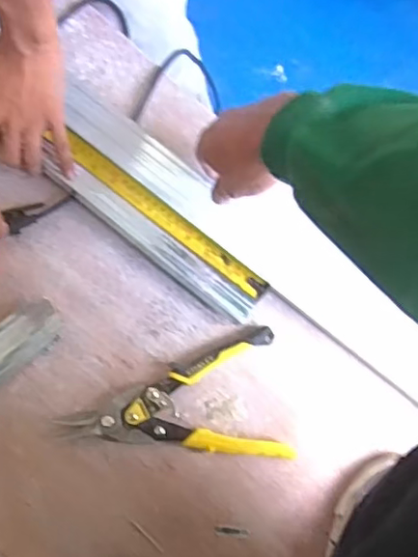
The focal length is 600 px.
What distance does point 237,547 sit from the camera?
60.9 cm

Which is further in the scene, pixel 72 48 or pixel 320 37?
pixel 320 37

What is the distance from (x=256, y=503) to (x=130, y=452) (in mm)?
139

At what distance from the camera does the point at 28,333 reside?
24.52 inches

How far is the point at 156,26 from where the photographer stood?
795 millimetres

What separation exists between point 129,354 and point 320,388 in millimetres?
204

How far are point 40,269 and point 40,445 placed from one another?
189 millimetres

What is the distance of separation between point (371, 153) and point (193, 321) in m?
0.33

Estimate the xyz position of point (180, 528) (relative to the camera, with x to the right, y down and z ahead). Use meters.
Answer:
(-0.031, 0.257, 0.608)

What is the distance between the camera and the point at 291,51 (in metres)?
1.47

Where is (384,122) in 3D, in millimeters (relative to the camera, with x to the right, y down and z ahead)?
(98, -88, 362)

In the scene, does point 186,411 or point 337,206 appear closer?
point 337,206

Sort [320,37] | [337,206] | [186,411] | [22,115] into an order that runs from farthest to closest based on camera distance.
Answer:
[320,37] → [186,411] → [22,115] → [337,206]

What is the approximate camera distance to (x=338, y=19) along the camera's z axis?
1481 millimetres

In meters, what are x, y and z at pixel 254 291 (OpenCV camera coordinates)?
(0.044, 0.014, 0.629)

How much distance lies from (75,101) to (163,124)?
10.1cm

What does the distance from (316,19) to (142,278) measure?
1063 mm

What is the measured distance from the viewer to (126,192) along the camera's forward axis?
0.64 meters

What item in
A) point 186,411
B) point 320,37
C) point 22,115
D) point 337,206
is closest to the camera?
point 337,206

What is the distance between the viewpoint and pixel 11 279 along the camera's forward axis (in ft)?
2.10

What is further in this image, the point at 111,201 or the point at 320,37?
the point at 320,37

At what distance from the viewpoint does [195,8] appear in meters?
1.43

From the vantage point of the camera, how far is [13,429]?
61.5cm
